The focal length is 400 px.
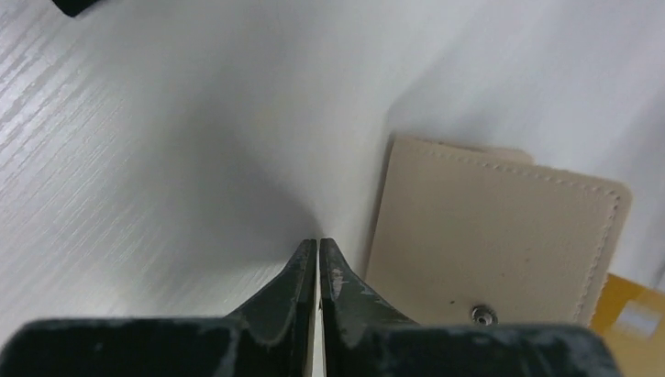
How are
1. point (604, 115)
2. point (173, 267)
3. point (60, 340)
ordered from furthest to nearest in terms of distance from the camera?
point (604, 115)
point (173, 267)
point (60, 340)

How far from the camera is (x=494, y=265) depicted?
12.1 centimetres

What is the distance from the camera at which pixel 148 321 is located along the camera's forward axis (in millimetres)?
33

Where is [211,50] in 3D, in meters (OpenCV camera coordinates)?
(-0.036, -0.040, 0.116)

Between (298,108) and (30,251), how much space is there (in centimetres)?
8.9

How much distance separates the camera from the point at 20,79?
97 mm

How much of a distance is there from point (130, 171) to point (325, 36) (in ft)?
0.24

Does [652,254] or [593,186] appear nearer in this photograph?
[593,186]

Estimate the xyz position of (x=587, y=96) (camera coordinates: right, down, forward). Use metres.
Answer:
(0.127, -0.046, 0.201)

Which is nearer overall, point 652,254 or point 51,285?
point 51,285

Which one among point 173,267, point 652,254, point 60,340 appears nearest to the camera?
point 60,340

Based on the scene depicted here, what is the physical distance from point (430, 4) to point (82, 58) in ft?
0.38

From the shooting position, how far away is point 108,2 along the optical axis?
10.1cm

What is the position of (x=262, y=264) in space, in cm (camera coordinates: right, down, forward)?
(-2.5, 2.8, 14.2)

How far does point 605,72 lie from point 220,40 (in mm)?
191

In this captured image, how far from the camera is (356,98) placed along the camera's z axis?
0.14 meters

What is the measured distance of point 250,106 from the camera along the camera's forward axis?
0.412 ft

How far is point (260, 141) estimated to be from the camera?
0.13 meters

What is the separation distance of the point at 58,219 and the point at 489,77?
16.4 cm

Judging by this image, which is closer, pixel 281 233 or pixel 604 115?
pixel 281 233

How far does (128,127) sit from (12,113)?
2.7cm

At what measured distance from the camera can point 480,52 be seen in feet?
0.53

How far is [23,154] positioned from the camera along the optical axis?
0.331ft
